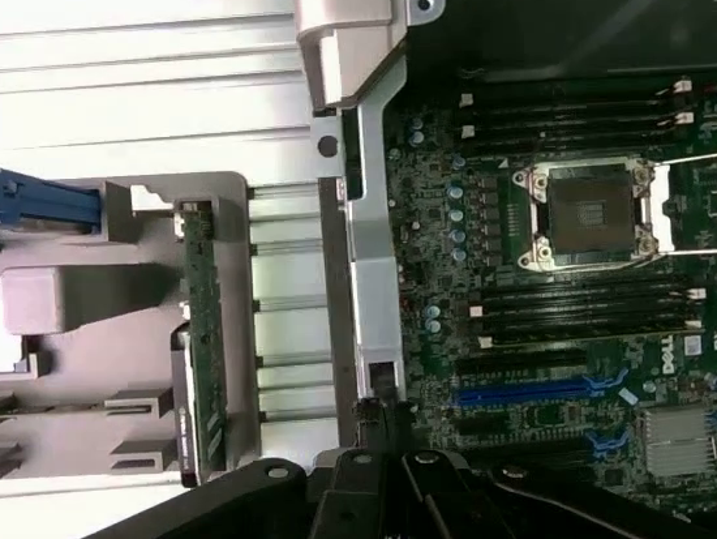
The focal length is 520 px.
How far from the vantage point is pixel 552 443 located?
34.9cm

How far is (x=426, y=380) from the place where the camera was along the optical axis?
0.346 m

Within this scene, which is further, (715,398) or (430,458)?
(715,398)

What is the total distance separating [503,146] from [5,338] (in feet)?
1.175

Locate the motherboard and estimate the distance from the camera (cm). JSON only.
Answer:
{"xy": [566, 276], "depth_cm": 34.5}

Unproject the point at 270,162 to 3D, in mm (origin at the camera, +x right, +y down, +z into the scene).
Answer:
(-61, -75, 357)

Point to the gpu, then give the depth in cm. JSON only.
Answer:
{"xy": [204, 329], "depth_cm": 29.9}

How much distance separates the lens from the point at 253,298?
14.21 inches

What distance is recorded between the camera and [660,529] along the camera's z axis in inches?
3.19

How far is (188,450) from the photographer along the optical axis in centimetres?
28.5

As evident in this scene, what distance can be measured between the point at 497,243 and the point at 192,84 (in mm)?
237

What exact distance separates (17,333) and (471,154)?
27.4 cm

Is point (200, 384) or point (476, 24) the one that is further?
point (200, 384)

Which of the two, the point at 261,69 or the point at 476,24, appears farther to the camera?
the point at 261,69

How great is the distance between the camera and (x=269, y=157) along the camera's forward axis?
357 mm

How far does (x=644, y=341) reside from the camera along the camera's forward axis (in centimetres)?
35.0

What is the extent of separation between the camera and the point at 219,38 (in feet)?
1.163

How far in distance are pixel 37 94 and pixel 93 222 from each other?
0.123m

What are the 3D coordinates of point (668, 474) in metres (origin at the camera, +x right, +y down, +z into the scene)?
(0.212, 0.140, 0.348)
